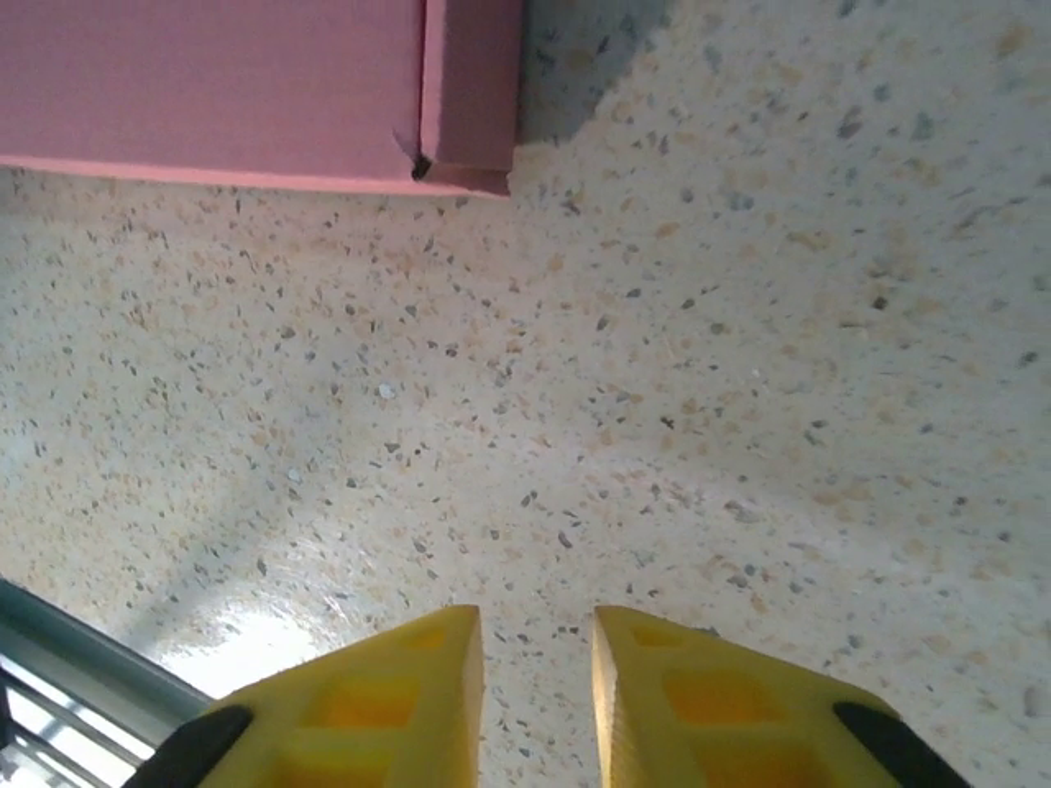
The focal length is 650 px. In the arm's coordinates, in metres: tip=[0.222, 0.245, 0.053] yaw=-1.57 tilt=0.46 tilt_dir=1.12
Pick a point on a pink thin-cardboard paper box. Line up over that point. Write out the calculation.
Pink thin-cardboard paper box: pixel (388, 97)
Where the gripper would land: (622, 518)
Gap right in the image ~ -0.027 m
Gap up in the image ~ 0.076 m
Image right, in the arm's axes = (cos(yaw), sin(yaw)) = (cos(-1.57), sin(-1.57)) = (0.001, -1.000)
Image up, in the arm's axes = (-sin(yaw), cos(yaw)) = (1.000, 0.001)
Move = gap right * image right + gap up * image up = -0.027 * (0.001, -1.000) + 0.076 * (1.000, 0.001) = (0.076, 0.027) m
New position = tip + move = (0.222, 0.245) + (0.076, 0.027) = (0.298, 0.272) m
Length of the move = sqrt(0.076**2 + 0.027**2) = 0.081 m
Already lined up (within 0.02 m)? 0.081 >= 0.02, so no
